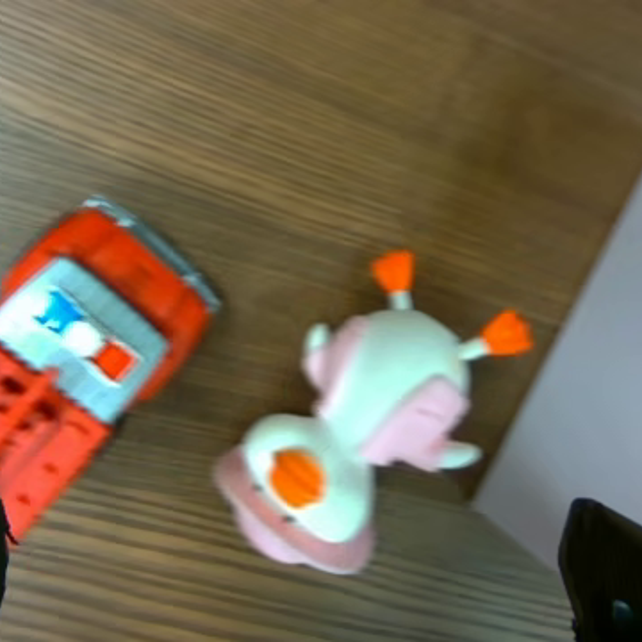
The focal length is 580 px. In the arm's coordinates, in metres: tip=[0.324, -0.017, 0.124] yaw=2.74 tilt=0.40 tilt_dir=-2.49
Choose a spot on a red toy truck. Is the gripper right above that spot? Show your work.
Red toy truck: pixel (70, 350)
Spot straight below the gripper: (214, 370)
Error right in the picture ≈ -0.042 m
Error up in the picture ≈ 0.020 m
Picture right, in the arm's axes = (cos(yaw), sin(yaw)) = (cos(2.74), sin(2.74)) = (-0.920, 0.391)
Picture up, in the arm's axes = (-sin(yaw), cos(yaw)) = (-0.391, -0.920)
Move = error right · picture right + error up · picture up = -0.042 · (-0.920, 0.391) + 0.020 · (-0.391, -0.920) = (0.031, -0.035) m
Target = tip + move = (0.324, -0.017) + (0.031, -0.035) = (0.355, -0.052) m
Length of the move = √(0.031² + (-0.035)²) = 0.047 m
Lined up (within 0.02 m)? 0.047 ≥ 0.02, so no
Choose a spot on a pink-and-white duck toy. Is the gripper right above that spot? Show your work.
Pink-and-white duck toy: pixel (384, 366)
Spot straight below the gripper: (214, 370)
Error right in the picture ≈ 0.055 m
Error up in the picture ≈ 0.007 m
Picture right, in the arm's axes = (cos(yaw), sin(yaw)) = (cos(2.74), sin(2.74)) = (-0.920, 0.391)
Picture up, in the arm's axes = (-sin(yaw), cos(yaw)) = (-0.391, -0.920)
Move = error right · picture right + error up · picture up = 0.055 · (-0.920, 0.391) + 0.007 · (-0.391, -0.920) = (-0.053, 0.015) m
Target = tip + move = (0.324, -0.017) + (-0.053, 0.015) = (0.271, -0.002) m
Length of the move = √((-0.053)² + 0.015²) = 0.055 m
Lined up (within 0.02 m)? 0.055 ≥ 0.02, so no
